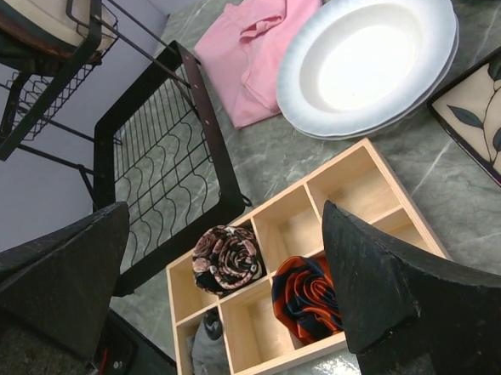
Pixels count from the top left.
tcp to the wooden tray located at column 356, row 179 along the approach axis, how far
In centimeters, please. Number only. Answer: 15.2
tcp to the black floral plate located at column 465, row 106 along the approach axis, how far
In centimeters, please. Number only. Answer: 17.3
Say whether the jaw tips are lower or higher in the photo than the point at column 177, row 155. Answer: Lower
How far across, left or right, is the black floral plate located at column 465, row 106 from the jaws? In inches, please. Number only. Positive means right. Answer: +9.0
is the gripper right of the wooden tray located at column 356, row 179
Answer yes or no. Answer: No
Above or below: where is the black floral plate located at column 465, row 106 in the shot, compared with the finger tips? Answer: Above
